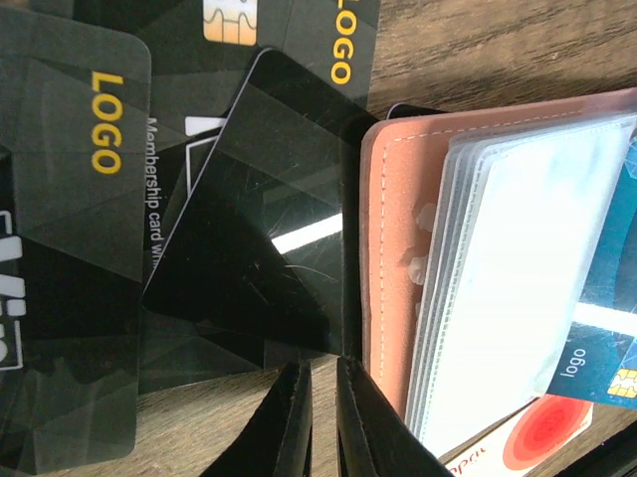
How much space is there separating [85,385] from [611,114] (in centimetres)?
12.9

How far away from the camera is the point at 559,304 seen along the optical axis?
0.346ft

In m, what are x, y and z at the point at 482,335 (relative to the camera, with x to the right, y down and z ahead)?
(0.039, 0.023, 0.095)

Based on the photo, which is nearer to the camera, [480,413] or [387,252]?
[387,252]

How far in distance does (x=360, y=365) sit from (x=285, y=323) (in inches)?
0.77

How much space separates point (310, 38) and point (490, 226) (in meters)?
0.050

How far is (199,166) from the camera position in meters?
0.069

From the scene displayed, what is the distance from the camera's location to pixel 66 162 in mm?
60

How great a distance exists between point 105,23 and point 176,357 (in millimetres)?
62

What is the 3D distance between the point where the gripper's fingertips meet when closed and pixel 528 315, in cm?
5.5

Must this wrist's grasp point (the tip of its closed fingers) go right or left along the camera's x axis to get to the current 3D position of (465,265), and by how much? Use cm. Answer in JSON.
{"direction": "right", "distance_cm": 2.9}

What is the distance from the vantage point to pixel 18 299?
0.065m

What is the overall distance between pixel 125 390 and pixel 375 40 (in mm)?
86

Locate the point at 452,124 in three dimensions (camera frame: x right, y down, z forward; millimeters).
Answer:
(26, -23, 77)

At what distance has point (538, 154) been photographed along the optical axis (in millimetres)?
78

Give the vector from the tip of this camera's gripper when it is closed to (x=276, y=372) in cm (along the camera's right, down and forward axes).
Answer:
(-1.2, -0.2, 0.2)

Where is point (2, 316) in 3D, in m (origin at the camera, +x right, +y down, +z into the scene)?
(-0.054, 0.013, 0.065)

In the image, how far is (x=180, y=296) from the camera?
0.253 ft

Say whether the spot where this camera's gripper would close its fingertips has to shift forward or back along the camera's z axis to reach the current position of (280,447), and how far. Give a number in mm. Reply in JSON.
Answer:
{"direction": "back", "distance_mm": 39}

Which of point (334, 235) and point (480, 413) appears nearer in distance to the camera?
point (334, 235)

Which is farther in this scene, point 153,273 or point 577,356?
point 577,356

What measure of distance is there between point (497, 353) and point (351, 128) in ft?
0.231

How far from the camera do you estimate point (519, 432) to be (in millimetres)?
165

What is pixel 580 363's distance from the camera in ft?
0.395

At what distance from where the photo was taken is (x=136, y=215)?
67 millimetres

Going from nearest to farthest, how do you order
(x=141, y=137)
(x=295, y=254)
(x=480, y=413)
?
(x=141, y=137) < (x=295, y=254) < (x=480, y=413)

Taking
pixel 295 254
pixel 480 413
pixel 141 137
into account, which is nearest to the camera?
pixel 141 137
